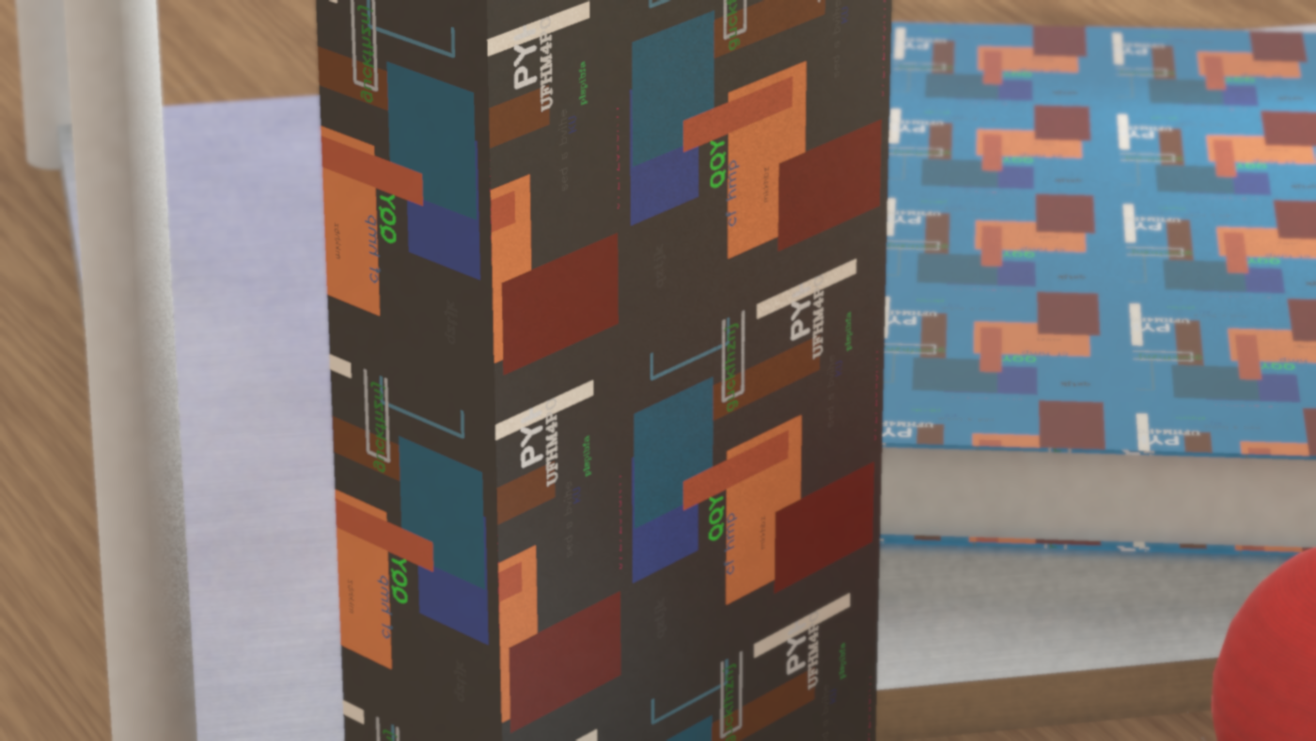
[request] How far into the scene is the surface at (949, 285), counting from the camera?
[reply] 89.6 centimetres
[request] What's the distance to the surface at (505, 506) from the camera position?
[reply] 65.5 centimetres
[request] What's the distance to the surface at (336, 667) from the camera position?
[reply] 79.6 centimetres
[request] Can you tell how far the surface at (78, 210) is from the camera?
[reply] 71.8 centimetres
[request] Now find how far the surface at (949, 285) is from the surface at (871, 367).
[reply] 18.5 centimetres
